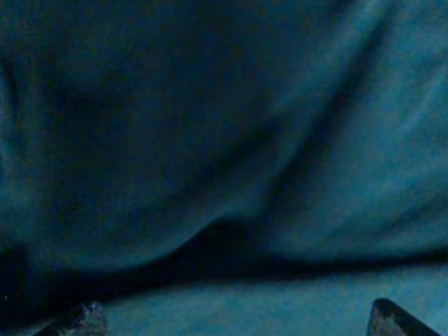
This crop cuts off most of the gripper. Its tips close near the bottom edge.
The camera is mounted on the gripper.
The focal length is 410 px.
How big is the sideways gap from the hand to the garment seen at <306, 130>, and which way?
1.1 inches to the right
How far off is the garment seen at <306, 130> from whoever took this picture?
5.7 inches
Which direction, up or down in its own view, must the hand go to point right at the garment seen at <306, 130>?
up
